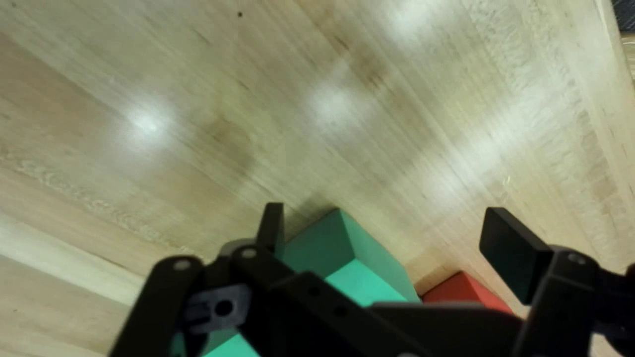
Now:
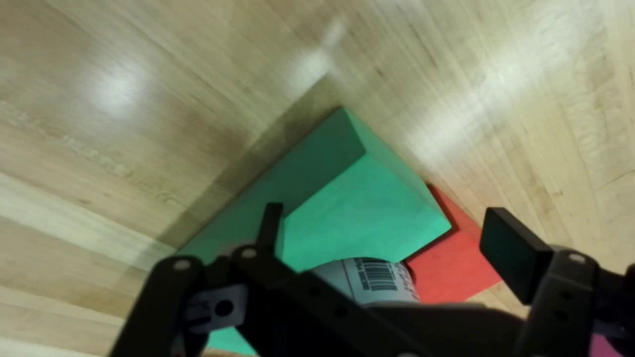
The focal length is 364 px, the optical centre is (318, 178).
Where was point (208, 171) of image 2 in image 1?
hidden
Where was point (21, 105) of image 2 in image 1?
[157, 227]
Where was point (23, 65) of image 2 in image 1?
[167, 202]
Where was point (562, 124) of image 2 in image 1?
[576, 226]
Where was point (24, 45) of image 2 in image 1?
[171, 190]
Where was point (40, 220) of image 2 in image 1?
hidden
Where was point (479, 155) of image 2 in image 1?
hidden
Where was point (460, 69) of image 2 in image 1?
[489, 191]
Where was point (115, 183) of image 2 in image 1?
hidden
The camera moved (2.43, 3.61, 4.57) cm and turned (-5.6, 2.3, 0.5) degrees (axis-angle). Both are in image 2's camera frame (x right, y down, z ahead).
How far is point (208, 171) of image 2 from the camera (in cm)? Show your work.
Match in image 1: hidden, so can't triangulate
Estimated depth ≈ 17.8 cm
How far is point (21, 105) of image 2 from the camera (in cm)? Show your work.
Match in image 1: (157, 227)
Lens distortion: small
With the camera's turn undone = (157, 227) rotated by (5.6, -2.3, -0.5) degrees = (141, 193)
Parallax in x = 141 − 21 = 120 px
Pixels from centre = 141 − 318 = -177 px
Depth = (focal length × move right − pixels from centre × move ahead) / parallax = (364 × 2.43 − (-177) × 4.57) / 120 = (884.52 − (-808.89)) / 120 = 1693.41 / 120 = 14.1 cm
